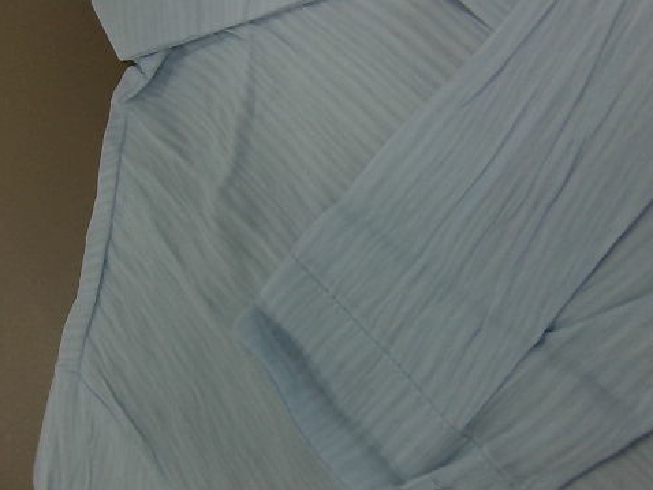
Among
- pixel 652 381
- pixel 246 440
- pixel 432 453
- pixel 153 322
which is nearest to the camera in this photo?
pixel 652 381

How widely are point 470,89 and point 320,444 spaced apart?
141 mm

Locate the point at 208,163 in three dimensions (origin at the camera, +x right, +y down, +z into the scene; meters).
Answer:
(-0.052, -0.036, 0.273)

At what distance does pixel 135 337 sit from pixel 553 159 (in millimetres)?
198

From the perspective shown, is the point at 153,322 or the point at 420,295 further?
the point at 153,322

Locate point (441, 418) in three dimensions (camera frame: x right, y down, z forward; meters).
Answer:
(0.039, 0.059, 0.219)

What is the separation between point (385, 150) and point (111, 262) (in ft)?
0.499

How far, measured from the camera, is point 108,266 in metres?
0.305

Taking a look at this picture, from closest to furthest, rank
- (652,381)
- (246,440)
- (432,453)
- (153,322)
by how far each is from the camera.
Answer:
(652,381), (432,453), (246,440), (153,322)

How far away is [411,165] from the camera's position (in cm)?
22.7

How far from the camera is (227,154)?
268 millimetres

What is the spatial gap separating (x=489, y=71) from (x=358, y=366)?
114 mm

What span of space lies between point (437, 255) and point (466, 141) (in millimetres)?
40

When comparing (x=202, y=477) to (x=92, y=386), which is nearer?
(x=202, y=477)

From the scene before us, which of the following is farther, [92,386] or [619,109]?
[92,386]

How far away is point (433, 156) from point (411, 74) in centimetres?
3.2

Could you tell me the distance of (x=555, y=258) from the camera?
20.2 centimetres

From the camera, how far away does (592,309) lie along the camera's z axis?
197 millimetres

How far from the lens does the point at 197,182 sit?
27.6 centimetres

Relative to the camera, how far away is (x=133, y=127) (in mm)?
296

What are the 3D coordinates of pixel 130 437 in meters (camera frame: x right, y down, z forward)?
(-0.092, 0.090, 0.294)

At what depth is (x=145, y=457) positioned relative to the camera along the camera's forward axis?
0.948ft

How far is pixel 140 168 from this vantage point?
0.966ft
